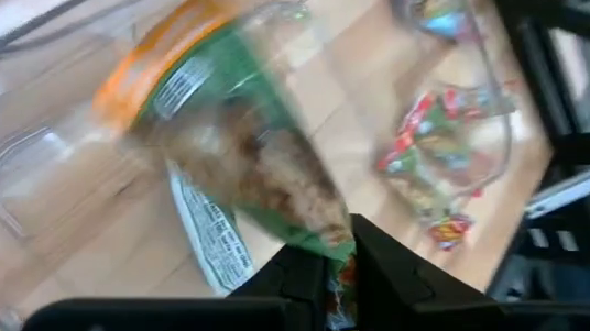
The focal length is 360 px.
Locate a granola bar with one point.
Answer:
(242, 162)

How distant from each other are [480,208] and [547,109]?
191 millimetres

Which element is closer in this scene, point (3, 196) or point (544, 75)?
point (3, 196)

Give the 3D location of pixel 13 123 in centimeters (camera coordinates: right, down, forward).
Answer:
(-13.4, -2.0, 17.2)

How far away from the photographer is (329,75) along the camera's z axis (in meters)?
0.276

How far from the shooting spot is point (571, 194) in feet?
1.414

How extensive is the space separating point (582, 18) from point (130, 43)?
0.440 m

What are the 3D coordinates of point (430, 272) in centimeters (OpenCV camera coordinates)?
(2.6, 2.1, 6.8)

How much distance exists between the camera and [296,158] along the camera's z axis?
7.9 centimetres

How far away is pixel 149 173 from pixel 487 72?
0.373m

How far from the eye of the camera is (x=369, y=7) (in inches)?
11.87

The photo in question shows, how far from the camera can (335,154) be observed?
0.905 feet

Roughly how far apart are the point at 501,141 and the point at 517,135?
0.043 m

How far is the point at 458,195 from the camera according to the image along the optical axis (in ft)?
1.161

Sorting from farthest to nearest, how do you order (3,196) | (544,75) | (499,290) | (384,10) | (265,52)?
(544,75) → (499,290) → (384,10) → (265,52) → (3,196)

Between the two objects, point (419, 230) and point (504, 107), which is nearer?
point (419, 230)

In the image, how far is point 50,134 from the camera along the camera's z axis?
18.0 centimetres

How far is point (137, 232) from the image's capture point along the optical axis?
0.653ft
